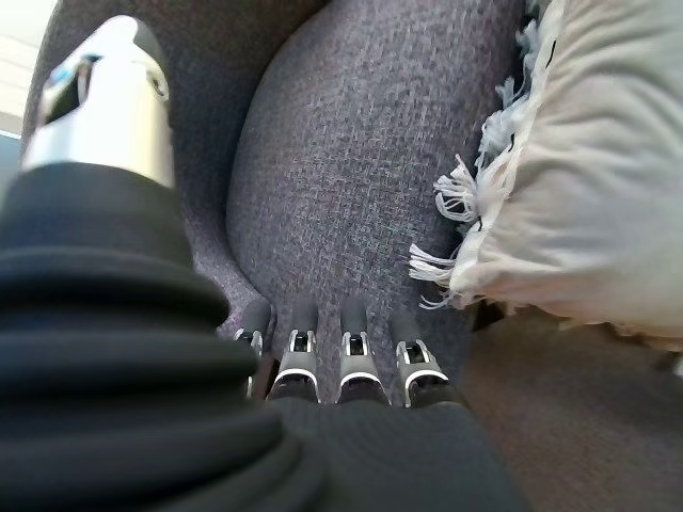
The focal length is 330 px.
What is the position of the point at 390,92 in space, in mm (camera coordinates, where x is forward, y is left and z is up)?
(358, -78, 151)

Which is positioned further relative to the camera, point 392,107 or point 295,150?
point 295,150

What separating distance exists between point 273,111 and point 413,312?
44.0 cm

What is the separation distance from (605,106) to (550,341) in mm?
403

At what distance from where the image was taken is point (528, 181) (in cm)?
26.3

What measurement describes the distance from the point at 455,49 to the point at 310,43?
298 mm

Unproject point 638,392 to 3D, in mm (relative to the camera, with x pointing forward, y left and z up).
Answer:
(429, -407, -200)

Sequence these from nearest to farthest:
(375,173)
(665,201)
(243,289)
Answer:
1. (665,201)
2. (375,173)
3. (243,289)

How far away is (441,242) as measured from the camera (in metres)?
0.313

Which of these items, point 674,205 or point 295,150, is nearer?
point 674,205

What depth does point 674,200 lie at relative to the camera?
0.238 metres

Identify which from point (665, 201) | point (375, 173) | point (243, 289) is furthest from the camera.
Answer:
point (243, 289)

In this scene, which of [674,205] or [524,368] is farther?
[524,368]

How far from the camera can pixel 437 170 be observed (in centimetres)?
31.1

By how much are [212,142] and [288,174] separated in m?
0.329

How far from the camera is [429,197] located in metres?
0.311

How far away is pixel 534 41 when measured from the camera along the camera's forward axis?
303 mm

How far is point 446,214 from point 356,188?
0.326ft

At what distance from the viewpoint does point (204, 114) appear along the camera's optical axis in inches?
28.32

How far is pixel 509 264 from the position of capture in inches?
10.42

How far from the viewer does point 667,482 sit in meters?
0.390

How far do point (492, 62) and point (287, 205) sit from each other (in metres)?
0.286

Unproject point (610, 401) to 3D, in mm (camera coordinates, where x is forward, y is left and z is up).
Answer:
(449, -388, -221)
